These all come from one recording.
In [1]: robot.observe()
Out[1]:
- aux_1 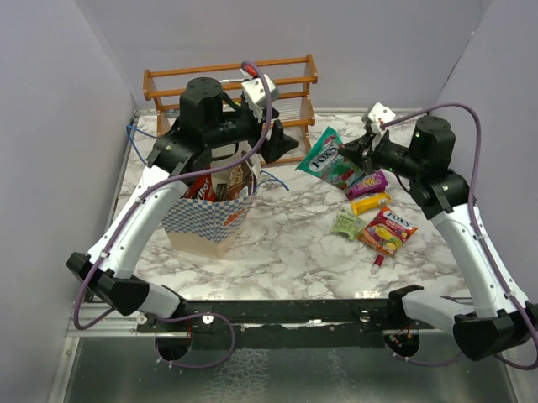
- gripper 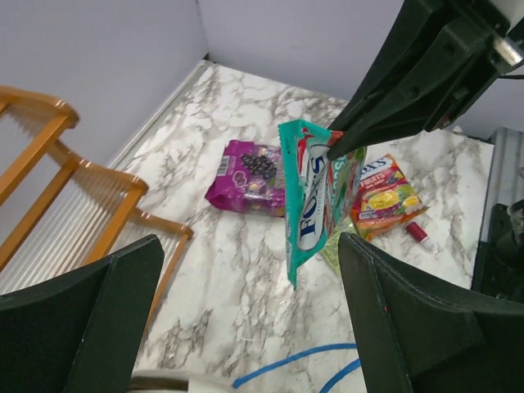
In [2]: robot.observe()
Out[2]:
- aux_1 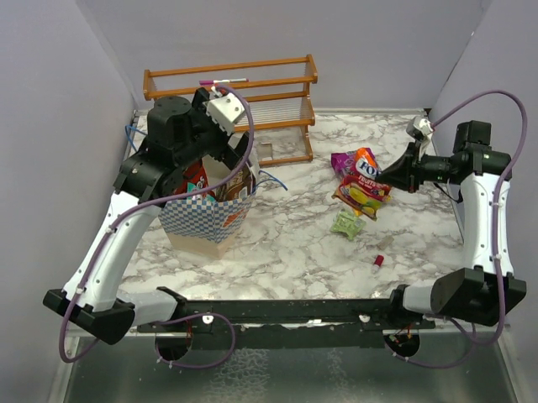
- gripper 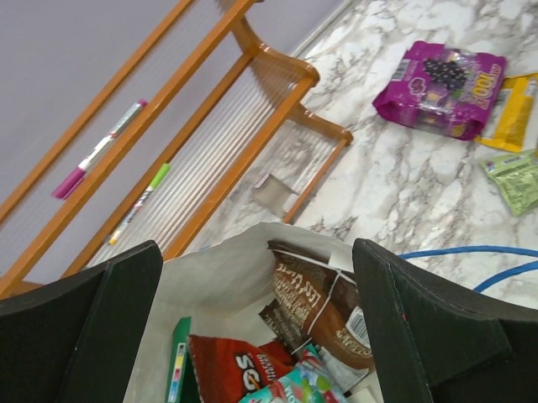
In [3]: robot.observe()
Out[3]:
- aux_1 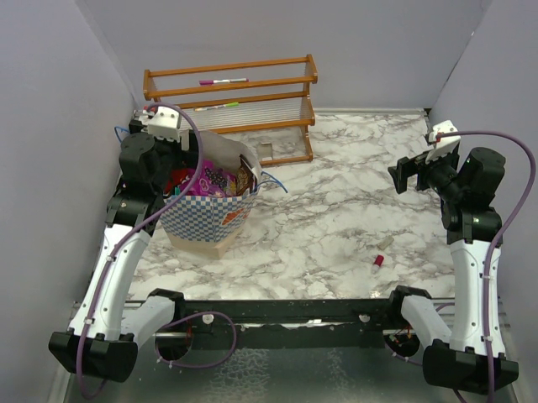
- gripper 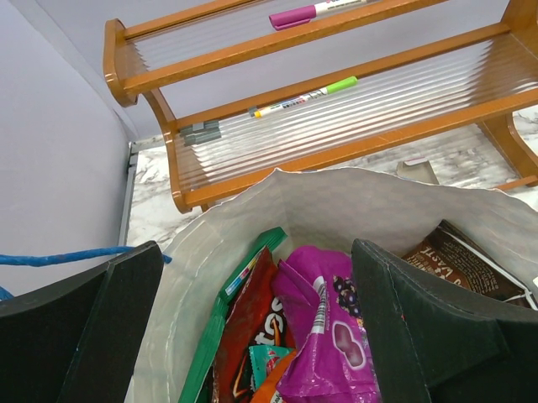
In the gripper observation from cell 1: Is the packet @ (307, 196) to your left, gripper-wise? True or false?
False
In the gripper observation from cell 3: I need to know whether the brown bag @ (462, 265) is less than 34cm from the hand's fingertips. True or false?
True
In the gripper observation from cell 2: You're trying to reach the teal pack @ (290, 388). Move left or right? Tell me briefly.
Right, as far as I can tell.
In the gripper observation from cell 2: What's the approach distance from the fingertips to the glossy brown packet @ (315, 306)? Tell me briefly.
Close to 7cm.
